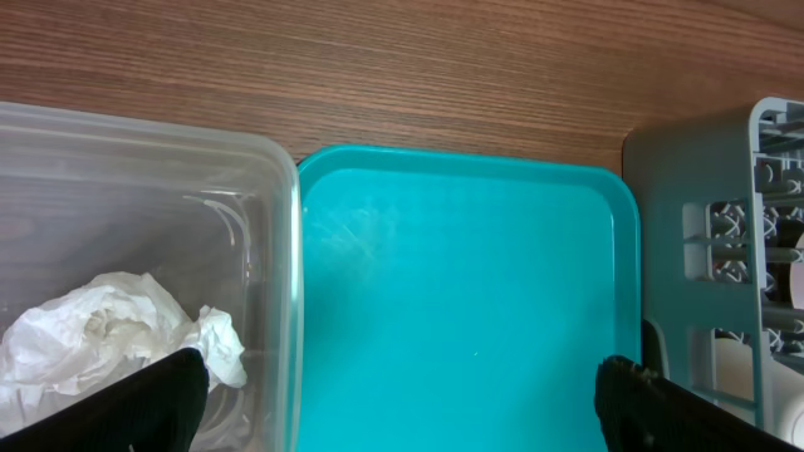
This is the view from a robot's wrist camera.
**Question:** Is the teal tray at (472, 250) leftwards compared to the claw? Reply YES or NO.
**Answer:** NO.

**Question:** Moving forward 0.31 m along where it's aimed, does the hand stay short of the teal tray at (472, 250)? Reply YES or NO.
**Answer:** NO.

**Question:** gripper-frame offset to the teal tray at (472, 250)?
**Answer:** Right 0.055 m, down 0.084 m, forward 0.207 m.

